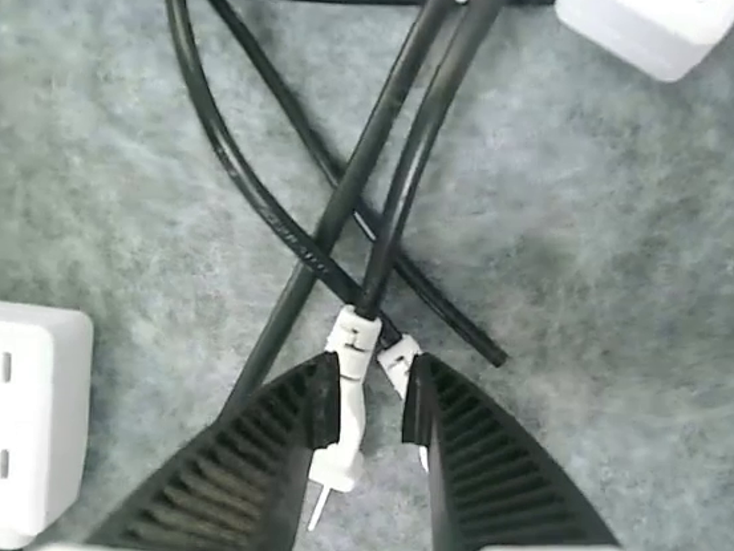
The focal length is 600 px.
Guess how far the point at (49, 25) is from the lens. Answer in centimeters. Roughly is fine.
14
which one is more distant the point at (579, 124) or the point at (501, 448)
point at (579, 124)
So how far is the point at (278, 317) from the point at (49, 25), in centimeters? Roughly is fine.
8
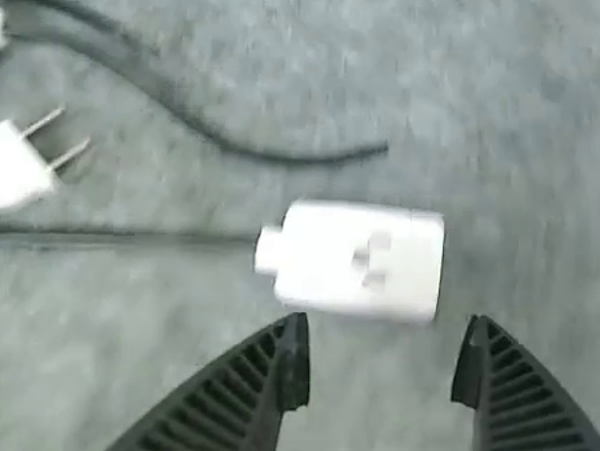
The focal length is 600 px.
Guess how far the point at (259, 2) is from the lens. Answer in centimeters. Roughly is fine.
22
So how far is the point at (595, 148) from the point at (82, 116), in centimeters? Roughly is fine.
18
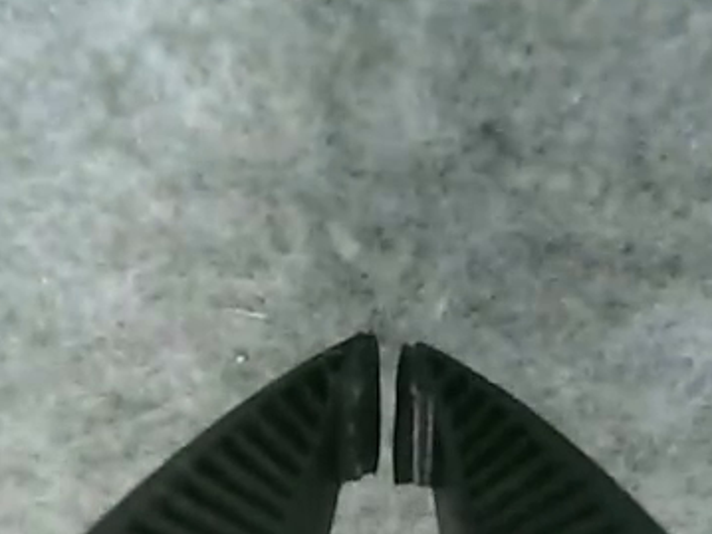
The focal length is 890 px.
Guess how far the point at (605, 268) is from the lens. Answer in centimeters. Roughly is fine.
12
So how far is the point at (459, 38) from the point at (308, 223), in centimeters? Roughly is fine.
3
